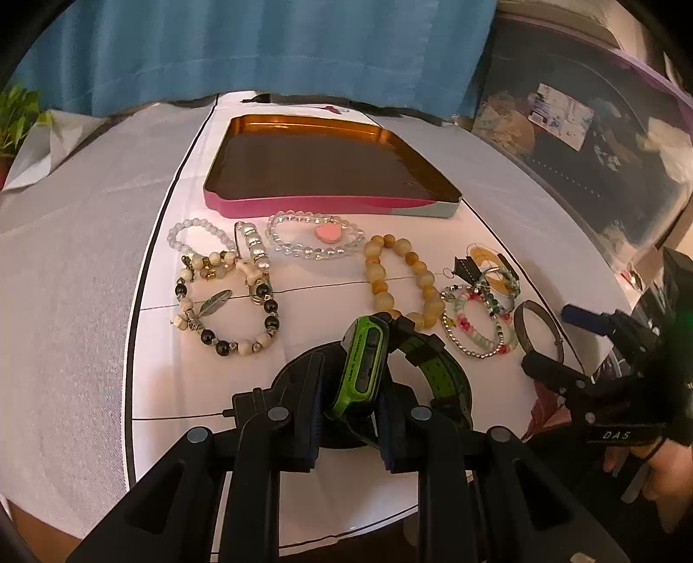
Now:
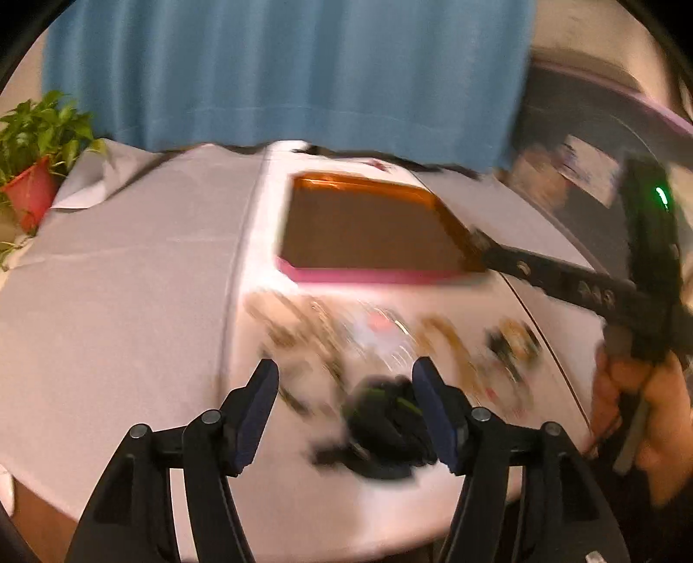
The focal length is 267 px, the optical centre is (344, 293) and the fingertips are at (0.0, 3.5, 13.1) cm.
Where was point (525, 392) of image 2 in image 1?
[508, 327]
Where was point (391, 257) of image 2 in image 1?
[338, 184]
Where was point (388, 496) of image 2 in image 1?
[343, 472]
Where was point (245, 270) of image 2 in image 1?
[175, 207]
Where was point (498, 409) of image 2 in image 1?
[475, 345]
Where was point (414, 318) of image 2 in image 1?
[365, 242]
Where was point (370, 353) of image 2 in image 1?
[309, 278]
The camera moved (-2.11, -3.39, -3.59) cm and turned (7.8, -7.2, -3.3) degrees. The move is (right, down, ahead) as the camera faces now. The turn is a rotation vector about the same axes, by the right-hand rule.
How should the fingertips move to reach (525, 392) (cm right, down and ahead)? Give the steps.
Match in image 1: (508, 327)
Lens distortion: too large to triangulate
Depth: about 19.1 cm
Right of the camera: about 16.6 cm
Down from the camera: about 9.0 cm
Offset = (right, down, depth) - fingertips = (16.6, 9.0, 19.1) - (0.0, 3.5, 13.1) = (16.6, 5.5, 6.0) cm
Between the fingers? no
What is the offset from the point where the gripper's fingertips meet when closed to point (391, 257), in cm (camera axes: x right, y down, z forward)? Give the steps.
Match in image 1: (338, 184)
Lens distortion: too large to triangulate
Depth: about 30.4 cm
Right of the camera: about 5.4 cm
Down from the camera: about -4.3 cm
Offset = (right, down, depth) - fingertips = (5.4, -4.3, 30.4) - (0.0, 3.5, 13.1) = (5.4, -7.8, 17.3) cm
Between the fingers? no
